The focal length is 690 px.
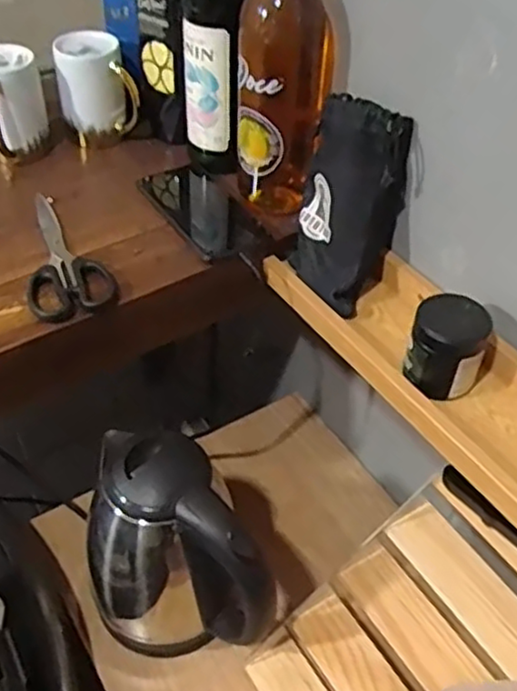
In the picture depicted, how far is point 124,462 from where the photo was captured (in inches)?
23.09

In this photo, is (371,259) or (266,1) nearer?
(266,1)

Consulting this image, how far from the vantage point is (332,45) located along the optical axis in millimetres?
619

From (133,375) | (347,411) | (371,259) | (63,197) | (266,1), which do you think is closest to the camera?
(266,1)

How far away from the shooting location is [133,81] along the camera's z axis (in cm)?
74.3

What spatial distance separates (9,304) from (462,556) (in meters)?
0.466

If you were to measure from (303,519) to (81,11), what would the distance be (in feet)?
2.229

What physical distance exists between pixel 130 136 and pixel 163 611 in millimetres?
504

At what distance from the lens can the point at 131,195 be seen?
0.701 metres

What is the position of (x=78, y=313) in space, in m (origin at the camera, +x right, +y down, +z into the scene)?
(-0.151, -0.027, 0.580)

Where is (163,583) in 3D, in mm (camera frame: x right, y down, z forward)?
(-93, 230, 668)

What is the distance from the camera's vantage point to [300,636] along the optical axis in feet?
2.204

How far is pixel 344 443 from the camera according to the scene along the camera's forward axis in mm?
878

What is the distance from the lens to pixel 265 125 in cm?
62.5

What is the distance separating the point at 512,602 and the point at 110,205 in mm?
528

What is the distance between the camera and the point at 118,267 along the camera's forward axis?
0.634 metres

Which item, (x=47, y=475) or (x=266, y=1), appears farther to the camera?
(x=47, y=475)

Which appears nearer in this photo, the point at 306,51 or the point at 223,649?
the point at 306,51

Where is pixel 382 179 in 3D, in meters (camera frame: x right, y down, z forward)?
(0.104, -0.138, 0.584)

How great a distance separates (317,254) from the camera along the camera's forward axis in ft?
2.102

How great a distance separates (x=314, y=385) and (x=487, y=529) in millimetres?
329

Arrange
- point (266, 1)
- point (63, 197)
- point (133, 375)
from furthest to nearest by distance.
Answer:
point (133, 375) → point (63, 197) → point (266, 1)

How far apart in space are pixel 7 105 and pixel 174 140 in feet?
0.583
